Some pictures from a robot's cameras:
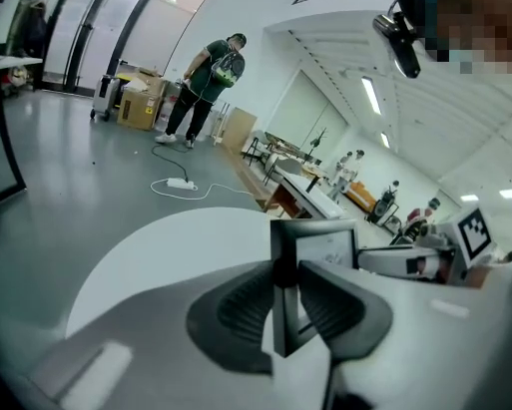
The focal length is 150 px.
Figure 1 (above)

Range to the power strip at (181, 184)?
1.31 m
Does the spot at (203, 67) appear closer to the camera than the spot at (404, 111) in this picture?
Yep
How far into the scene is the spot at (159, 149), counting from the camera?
1.62 m
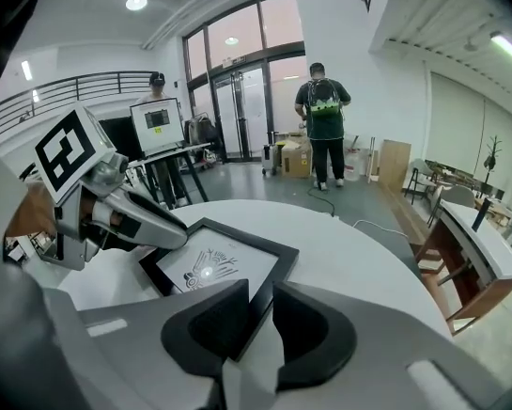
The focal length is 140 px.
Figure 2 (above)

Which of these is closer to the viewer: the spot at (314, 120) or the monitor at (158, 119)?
The monitor at (158, 119)
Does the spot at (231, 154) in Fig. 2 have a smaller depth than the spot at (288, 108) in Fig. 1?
Nope
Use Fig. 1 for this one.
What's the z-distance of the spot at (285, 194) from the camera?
1.55 m
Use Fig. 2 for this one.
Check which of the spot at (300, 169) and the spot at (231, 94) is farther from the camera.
The spot at (231, 94)
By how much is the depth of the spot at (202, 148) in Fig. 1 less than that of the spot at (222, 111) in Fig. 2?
1.35 m
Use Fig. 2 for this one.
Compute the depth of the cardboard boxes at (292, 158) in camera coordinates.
2.37 m
